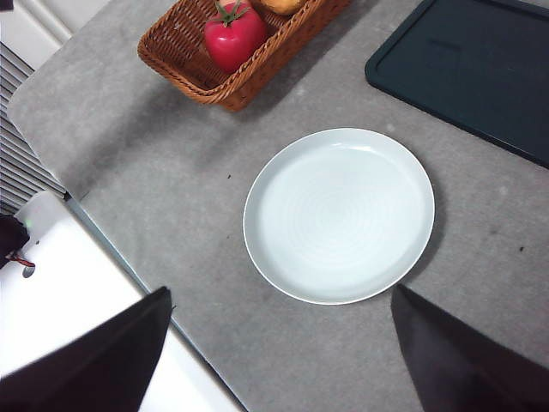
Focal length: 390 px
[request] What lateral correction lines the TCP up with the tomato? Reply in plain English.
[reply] 2.3 inches to the left.
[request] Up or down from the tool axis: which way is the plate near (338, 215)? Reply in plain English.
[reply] It's down in the gripper's frame.
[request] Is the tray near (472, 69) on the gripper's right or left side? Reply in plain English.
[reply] The tray? right.
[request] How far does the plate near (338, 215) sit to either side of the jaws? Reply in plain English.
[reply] It comes to 2.2 inches to the right.
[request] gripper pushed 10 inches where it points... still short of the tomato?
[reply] yes
